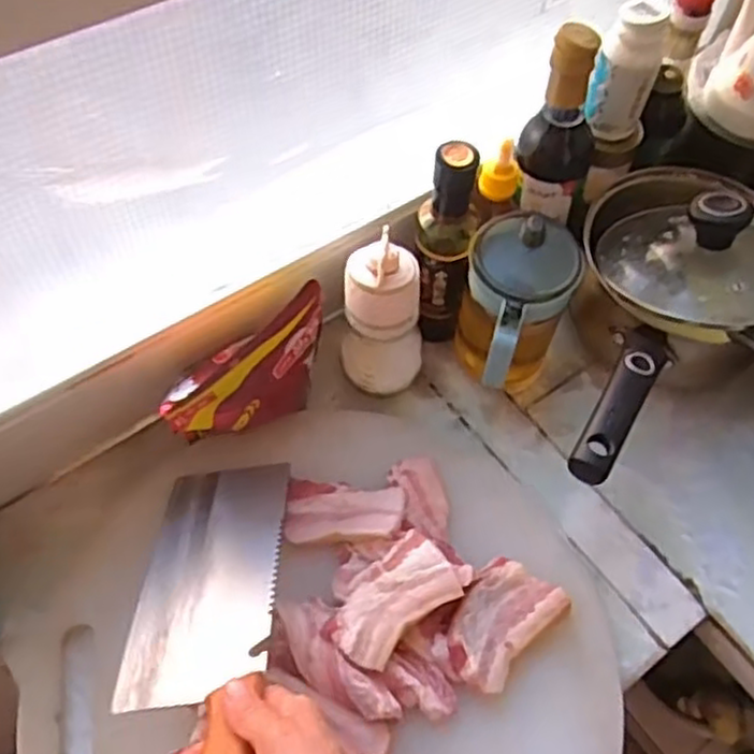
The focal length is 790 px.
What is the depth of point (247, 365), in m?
0.579
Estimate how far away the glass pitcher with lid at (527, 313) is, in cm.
67.0
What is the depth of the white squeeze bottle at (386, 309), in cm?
64.7
